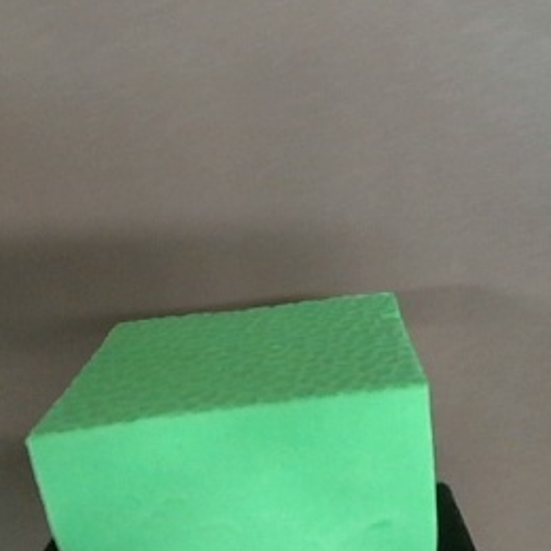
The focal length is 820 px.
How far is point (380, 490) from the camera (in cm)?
11.9
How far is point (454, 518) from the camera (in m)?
0.139
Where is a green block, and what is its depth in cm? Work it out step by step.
Pixel: (236, 467)
Edges: (55, 537), (433, 506)
Apparent span = √((433 - 55)² + (537 - 506)²) = 379 px
Real span ≈ 5.6 cm
Distance = focal length × real span / apparent span = 820 × 5.6 / 379 = 12.1 cm
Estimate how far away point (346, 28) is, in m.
0.208
